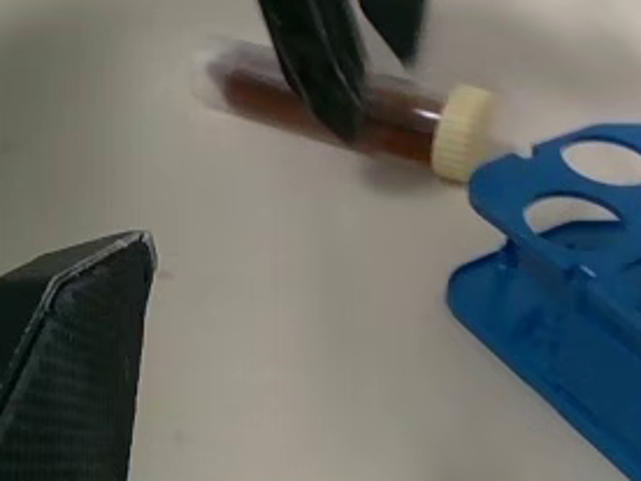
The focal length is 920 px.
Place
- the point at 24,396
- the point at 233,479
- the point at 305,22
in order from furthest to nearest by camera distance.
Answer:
the point at 305,22 > the point at 233,479 > the point at 24,396

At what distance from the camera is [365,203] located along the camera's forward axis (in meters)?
0.304

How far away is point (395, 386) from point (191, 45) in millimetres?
200

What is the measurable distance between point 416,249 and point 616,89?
5.84 inches

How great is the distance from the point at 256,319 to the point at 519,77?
0.597 ft

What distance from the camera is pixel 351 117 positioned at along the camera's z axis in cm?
30.1

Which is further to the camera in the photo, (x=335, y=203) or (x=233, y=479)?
(x=335, y=203)

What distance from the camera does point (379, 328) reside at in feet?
0.853

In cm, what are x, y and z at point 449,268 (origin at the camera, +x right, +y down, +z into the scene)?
(4.0, 0.8, 28.1)

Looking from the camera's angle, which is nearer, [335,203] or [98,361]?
[98,361]

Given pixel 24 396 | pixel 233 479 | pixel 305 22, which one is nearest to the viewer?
pixel 24 396

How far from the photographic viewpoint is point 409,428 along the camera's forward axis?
0.233m

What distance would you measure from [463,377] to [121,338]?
0.169 meters

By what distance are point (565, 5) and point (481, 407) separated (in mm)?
275

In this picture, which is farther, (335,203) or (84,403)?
(335,203)

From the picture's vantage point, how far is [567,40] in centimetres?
41.5

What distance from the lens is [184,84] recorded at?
361 mm

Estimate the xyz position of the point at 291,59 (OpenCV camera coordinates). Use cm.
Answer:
(-0.9, -5.8, 29.2)

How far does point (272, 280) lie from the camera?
0.896ft

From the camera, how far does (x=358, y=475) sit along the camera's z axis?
8.68 inches

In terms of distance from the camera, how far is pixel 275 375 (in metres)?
0.244

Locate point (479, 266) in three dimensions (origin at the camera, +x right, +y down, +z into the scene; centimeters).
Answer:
(4.9, 0.8, 27.7)

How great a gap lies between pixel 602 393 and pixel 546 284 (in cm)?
3.0
